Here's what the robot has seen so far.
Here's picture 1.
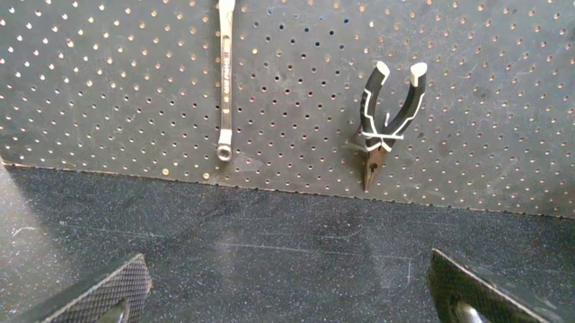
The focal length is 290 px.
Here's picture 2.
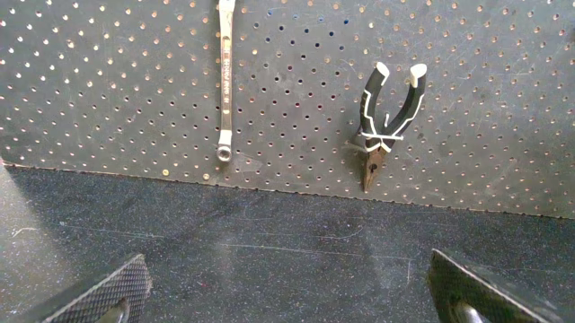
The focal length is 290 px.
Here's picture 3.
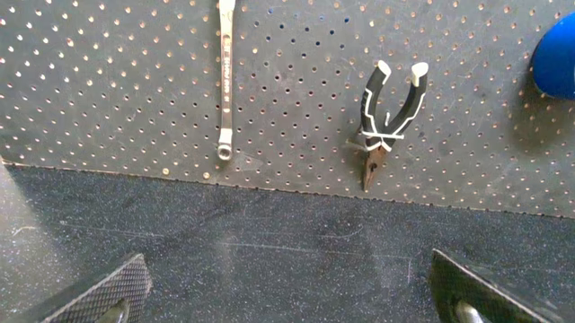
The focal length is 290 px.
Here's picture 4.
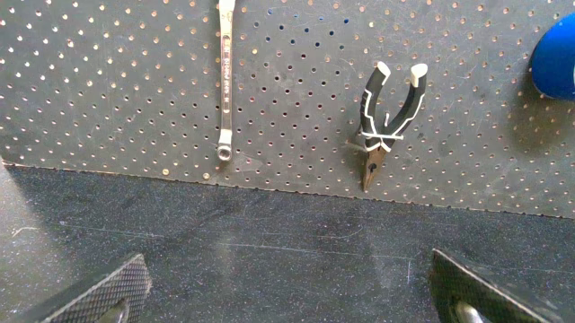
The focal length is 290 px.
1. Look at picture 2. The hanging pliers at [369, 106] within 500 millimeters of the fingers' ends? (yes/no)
yes
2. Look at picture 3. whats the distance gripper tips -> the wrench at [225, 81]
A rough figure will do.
254 millimeters
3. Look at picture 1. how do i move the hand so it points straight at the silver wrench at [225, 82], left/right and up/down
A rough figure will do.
left by 75 millimeters and up by 12 millimeters
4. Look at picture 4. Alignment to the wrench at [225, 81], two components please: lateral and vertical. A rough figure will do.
left by 76 millimeters and up by 13 millimeters
